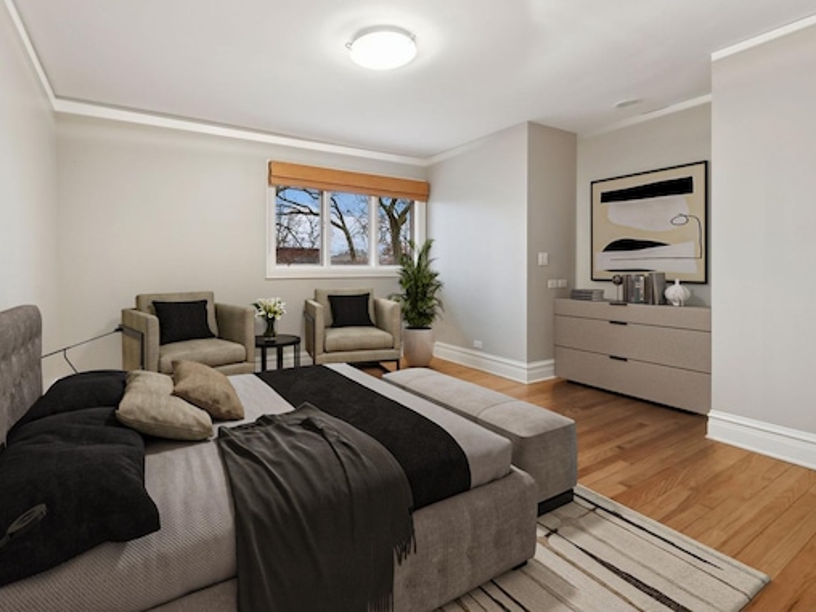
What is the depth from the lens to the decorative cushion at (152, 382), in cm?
187.3
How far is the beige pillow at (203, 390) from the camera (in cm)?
181.5
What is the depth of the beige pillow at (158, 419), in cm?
158.1
